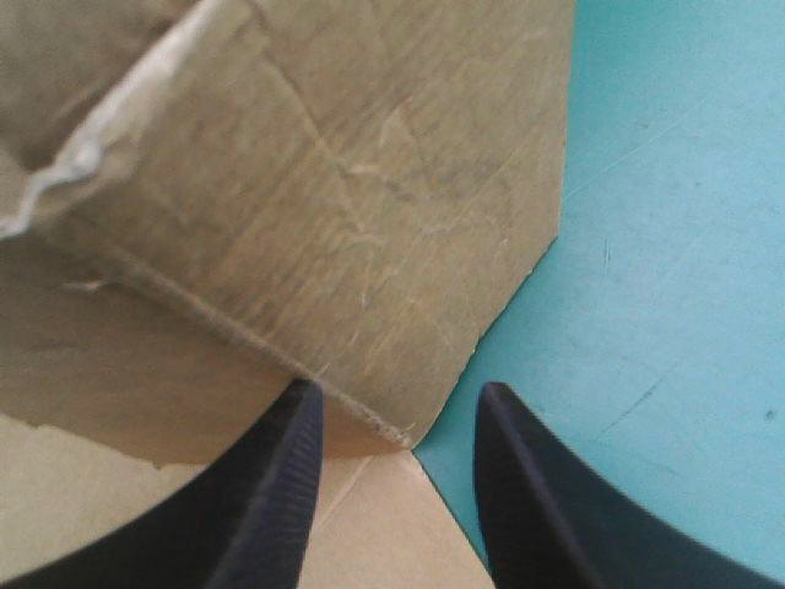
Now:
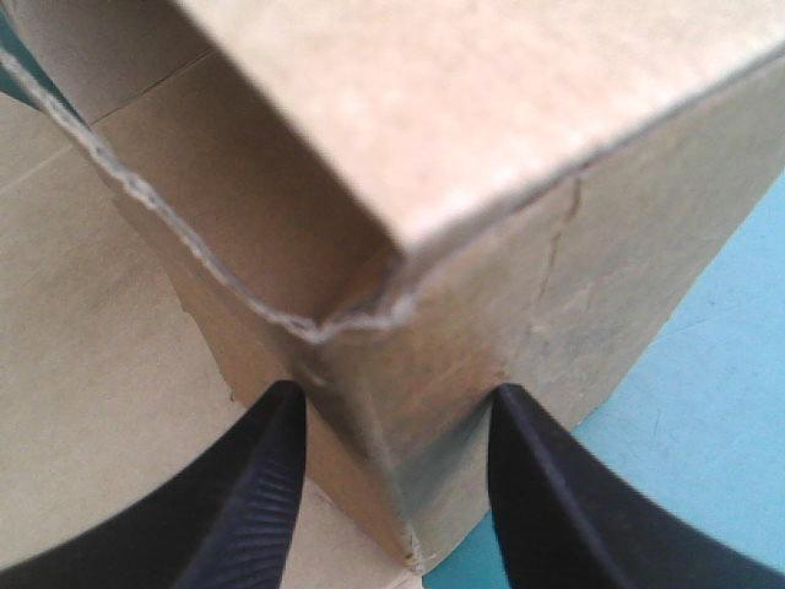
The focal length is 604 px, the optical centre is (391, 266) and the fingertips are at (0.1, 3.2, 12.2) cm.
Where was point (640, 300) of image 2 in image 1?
[495, 122]
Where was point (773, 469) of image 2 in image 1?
[728, 270]
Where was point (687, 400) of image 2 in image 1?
[633, 224]
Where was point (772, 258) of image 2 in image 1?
[700, 67]
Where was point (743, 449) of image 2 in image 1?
[695, 257]
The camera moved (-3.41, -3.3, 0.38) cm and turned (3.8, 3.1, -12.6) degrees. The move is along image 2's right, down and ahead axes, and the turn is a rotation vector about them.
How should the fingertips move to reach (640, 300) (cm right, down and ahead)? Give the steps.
In image 1: (495, 122)
Lens distortion: small
Corrected for the turn = (495, 122) rotated by (-3.8, -3.1, 12.6) degrees = (485, 186)
Shift in x = 485 - 640 = -155 px
Pixels from centre = 485 - 391 = 94 px
Depth = (focal length · move right - pixels from centre · move ahead) / shift = (604 · (-3.41) - 94 · 0.38) / (-155) = (-2059.64 - 35.72) / (-155) = -2095.36 / (-155) = 13.5 cm
Right of the camera = (x - centre x) · depth / focal length = (640 - 391) · 13.5 / 604 = 5.6 cm
Down from the camera = (y - centre y) · depth / focal length = (300 - 266) · 13.5 / 604 = 0.8 cm
From the fingertips = (right, down, depth) - fingertips = (5.6, 0.8, 13.5) - (0.1, 3.2, 12.2) = (5.5, -2.4, 1.3) cm
Between the fingers? no
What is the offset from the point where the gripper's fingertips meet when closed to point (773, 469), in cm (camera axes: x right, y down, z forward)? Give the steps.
In image 1: (728, 270)
Lens distortion: small
Corrected for the turn = (728, 270) rotated by (-3.8, -3.1, 12.6) degrees = (676, 378)
Shift in x = 676 - 773 = -97 px
Pixels from centre = 676 - 391 = 285 px
Depth = (focal length · move right - pixels from centre · move ahead) / shift = (604 · (-3.41) - 285 · 0.38) / (-97) = (-2059.64 - 108.3) / (-97) = -2167.94 / (-97) = 22.3 cm
Right of the camera ≈ 13.9 cm
Down from the camera ≈ 7.5 cm
From the fingertips = (right, down, depth) - fingertips = (13.9, 7.5, 22.3) - (0.1, 3.2, 12.2) = (13.8, 4.3, 10.1) cm
Between the fingers? no
